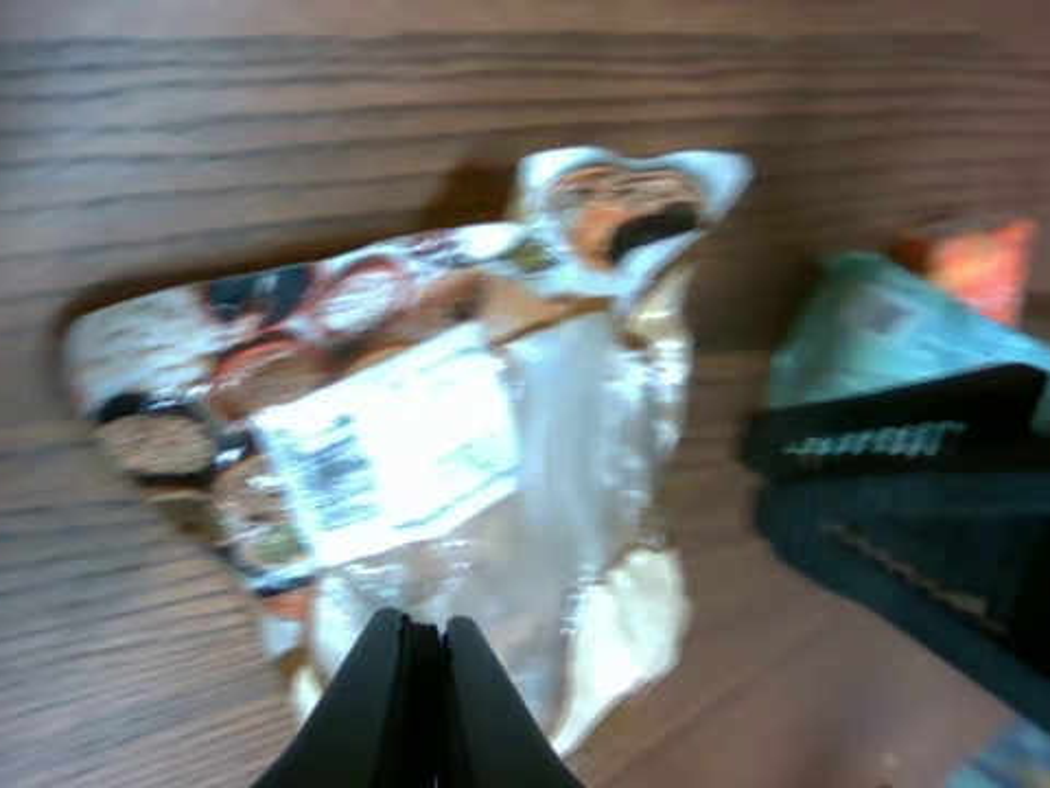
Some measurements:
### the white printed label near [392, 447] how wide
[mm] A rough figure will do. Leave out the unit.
58

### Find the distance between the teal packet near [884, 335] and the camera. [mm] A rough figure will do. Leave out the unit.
241

